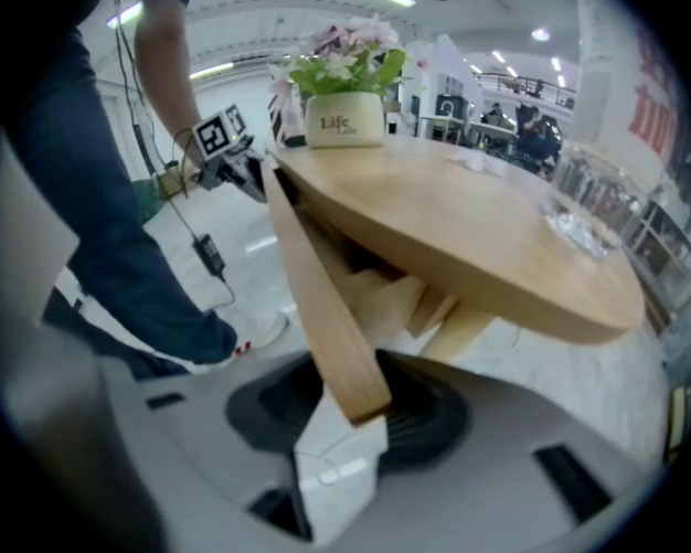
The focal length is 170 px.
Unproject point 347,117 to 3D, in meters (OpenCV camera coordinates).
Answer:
(0.001, -0.216, 0.172)

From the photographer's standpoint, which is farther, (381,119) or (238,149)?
(238,149)

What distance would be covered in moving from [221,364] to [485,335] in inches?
33.75

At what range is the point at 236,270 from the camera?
70.4cm

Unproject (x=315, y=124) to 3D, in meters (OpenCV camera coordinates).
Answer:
(-0.046, -0.222, 0.188)

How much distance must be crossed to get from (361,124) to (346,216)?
20.2 centimetres

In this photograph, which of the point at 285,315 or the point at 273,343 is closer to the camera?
the point at 273,343

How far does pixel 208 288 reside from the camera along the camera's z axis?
64.7 centimetres

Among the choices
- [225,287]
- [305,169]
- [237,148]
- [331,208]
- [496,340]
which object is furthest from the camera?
[225,287]

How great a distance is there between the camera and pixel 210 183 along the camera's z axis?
0.827 feet

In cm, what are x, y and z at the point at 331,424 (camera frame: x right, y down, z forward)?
(-3.5, 36.2, 33.0)

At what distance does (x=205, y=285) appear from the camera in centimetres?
65.9

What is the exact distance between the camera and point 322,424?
0.33 meters

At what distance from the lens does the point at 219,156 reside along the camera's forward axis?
0.679 feet

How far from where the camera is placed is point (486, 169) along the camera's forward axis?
126mm

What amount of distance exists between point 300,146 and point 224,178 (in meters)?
0.16

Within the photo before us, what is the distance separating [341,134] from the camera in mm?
189

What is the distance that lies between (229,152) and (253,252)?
637mm

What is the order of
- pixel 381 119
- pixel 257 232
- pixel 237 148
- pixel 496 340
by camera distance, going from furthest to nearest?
pixel 257 232
pixel 496 340
pixel 237 148
pixel 381 119

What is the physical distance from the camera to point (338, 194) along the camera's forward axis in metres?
0.09

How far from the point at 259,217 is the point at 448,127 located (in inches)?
133.59

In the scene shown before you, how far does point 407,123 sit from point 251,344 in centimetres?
424.4

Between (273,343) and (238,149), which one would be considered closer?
(238,149)
